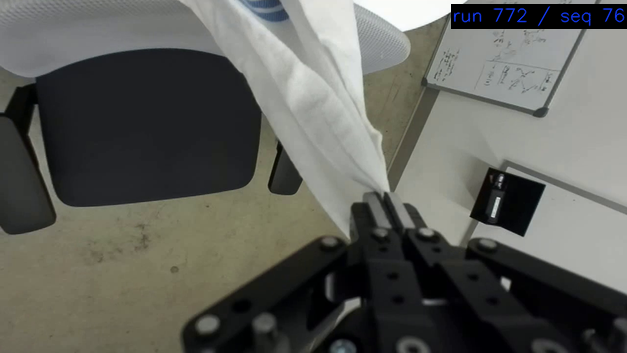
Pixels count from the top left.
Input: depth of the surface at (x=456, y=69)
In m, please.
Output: From the lens, the surface at (x=456, y=69) is about 1.71 m away.
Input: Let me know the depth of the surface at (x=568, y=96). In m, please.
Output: The surface at (x=568, y=96) appears at a camera distance of 1.32 m.
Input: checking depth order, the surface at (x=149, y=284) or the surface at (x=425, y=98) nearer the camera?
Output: Of the surface at (x=149, y=284) and the surface at (x=425, y=98), the one in front from the camera's view is the surface at (x=149, y=284).
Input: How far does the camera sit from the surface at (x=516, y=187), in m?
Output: In camera coordinates, the surface at (x=516, y=187) has a depth of 1.39 m.
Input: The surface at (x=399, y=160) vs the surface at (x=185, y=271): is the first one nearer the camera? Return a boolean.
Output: False
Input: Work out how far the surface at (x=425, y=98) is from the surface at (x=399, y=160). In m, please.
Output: A string stretched from the surface at (x=425, y=98) to the surface at (x=399, y=160) would measure 0.34 m.
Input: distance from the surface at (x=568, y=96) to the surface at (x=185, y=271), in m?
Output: The estimated distance from the surface at (x=185, y=271) to the surface at (x=568, y=96) is 1.68 m.
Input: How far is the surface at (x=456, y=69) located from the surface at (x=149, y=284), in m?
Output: Going straight from the surface at (x=456, y=69) to the surface at (x=149, y=284) covers 1.69 m.
